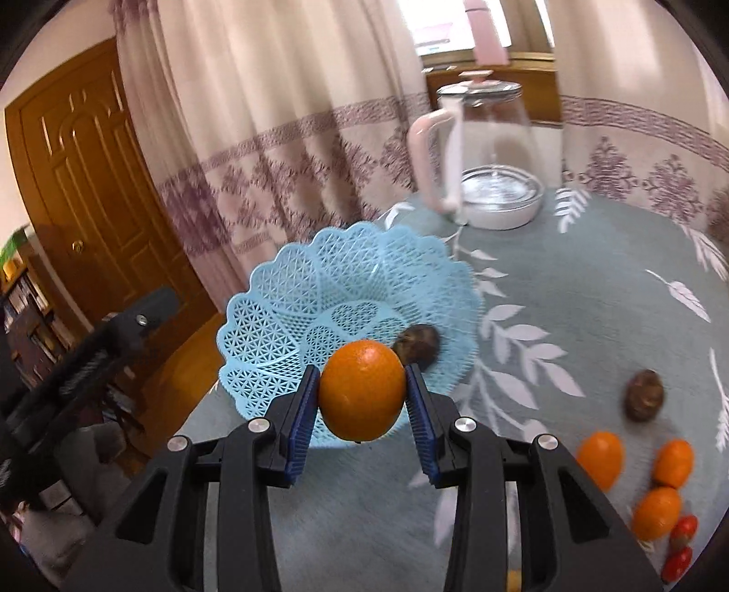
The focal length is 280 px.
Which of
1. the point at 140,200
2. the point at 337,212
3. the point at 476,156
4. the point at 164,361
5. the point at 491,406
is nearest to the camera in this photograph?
the point at 491,406

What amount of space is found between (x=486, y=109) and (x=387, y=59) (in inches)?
12.39

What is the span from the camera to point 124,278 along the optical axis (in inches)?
47.06

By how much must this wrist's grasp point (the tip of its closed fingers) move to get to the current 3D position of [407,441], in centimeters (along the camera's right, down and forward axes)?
(3.2, 6.5, 5.3)

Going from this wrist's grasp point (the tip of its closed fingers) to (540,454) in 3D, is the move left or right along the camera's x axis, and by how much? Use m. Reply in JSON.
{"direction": "right", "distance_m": 0.047}

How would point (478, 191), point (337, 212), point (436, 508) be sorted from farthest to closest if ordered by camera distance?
point (337, 212) → point (478, 191) → point (436, 508)

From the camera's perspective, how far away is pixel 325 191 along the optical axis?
674 mm

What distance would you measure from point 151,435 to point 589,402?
69.28 inches

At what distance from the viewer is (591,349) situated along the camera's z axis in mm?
178

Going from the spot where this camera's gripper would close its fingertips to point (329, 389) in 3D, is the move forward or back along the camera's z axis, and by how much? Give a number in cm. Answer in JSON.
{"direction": "back", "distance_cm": 2.4}

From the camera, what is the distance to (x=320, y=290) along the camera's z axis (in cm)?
29.5

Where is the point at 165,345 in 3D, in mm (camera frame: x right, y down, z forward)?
(-1289, 297, 1495)

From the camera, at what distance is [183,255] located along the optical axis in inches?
57.73

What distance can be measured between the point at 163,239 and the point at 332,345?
163.2 cm

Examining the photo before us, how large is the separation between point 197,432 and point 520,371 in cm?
29.6

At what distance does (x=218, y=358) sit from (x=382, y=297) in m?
1.44

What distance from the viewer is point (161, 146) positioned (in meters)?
0.91

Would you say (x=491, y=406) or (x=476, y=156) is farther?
(x=476, y=156)

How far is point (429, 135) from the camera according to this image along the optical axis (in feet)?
0.87

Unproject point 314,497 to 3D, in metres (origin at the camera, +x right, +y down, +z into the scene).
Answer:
(-0.034, 0.141, 0.162)

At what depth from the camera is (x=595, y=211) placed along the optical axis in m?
0.29

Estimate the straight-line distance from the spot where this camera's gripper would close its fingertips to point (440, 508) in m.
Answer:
0.11

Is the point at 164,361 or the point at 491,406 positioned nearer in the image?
the point at 491,406

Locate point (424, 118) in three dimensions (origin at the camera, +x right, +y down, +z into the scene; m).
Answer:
(0.070, -0.203, 0.261)

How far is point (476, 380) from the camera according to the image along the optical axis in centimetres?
20.0

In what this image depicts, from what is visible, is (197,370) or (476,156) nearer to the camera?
(476,156)

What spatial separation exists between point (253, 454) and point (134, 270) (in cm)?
176.8
